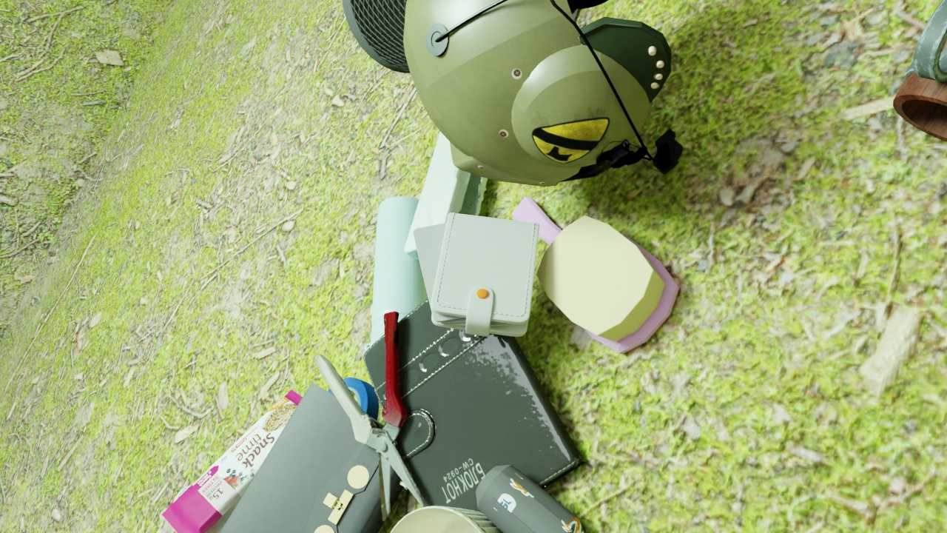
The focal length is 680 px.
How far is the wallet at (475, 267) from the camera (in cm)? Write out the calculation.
Edges: (475, 215), (476, 335)
Real size across the line of sight ≈ 10.9 cm
Size in the image = √((476 - 475)² + (335 - 215)²) = 120 px
Distance = focal length × real size / size in the image = 680 × 10.9 / 120 = 61.8 cm
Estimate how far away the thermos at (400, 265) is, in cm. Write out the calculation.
Edges: (389, 197), (380, 337)
Real size across the line of sight ≈ 16.1 cm
Size in the image = √((389 - 380)² + (337 - 197)²) = 140 px
Distance = focal length × real size / size in the image = 680 × 16.1 / 140 = 78.2 cm
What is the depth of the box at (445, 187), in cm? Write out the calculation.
Edges: (445, 136), (408, 254)
Real size across the line of sight ≈ 14.2 cm
Size in the image = √((445 - 408)² + (254 - 136)²) = 124 px
Distance = focal length × real size / size in the image = 680 × 14.2 / 124 = 77.9 cm
